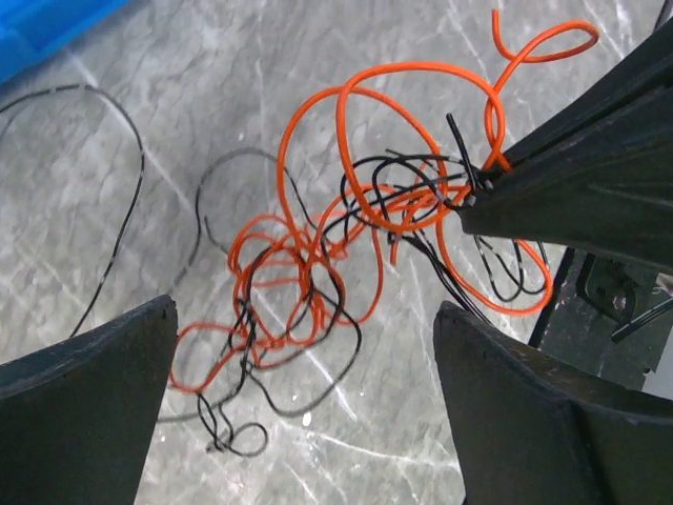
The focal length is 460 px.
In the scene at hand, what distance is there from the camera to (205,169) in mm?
255

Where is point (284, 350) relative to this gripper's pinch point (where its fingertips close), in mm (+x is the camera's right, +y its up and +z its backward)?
(-21, -40, -120)

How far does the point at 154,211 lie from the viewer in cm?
24.4

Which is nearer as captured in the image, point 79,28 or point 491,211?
point 491,211

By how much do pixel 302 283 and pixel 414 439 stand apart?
0.13m

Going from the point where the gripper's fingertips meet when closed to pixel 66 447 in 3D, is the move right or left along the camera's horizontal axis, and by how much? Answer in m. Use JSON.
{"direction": "left", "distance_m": 0.041}

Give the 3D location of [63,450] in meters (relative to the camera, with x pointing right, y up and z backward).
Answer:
(-0.051, -0.037, -0.082)

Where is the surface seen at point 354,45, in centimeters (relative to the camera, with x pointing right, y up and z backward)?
(1.2, 13.3, -29.3)

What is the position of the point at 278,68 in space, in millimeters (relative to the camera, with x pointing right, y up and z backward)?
(-35, 111, -273)

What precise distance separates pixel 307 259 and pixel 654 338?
31.4 centimetres

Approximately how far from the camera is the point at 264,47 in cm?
27.1

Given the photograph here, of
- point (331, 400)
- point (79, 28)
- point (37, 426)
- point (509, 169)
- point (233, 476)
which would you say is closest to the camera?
point (37, 426)

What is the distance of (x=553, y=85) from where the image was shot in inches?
14.09

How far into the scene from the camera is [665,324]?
39.0cm

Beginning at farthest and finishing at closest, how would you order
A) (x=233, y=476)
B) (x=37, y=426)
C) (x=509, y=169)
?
1. (x=233, y=476)
2. (x=509, y=169)
3. (x=37, y=426)

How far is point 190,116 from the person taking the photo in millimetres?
253

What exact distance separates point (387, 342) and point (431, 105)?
163 mm

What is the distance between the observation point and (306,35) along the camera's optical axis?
0.28 meters

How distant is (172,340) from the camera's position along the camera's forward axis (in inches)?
5.64

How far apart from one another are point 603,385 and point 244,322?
205 millimetres

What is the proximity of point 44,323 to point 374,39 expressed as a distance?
0.845ft

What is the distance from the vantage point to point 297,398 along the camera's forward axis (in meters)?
0.27

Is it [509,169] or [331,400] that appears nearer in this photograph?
[509,169]

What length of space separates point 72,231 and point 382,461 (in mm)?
228

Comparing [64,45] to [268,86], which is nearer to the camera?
[64,45]

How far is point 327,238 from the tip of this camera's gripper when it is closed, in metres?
0.13

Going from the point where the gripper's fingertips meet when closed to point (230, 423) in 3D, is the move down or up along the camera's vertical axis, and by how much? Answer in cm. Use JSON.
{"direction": "down", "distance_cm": 7.9}
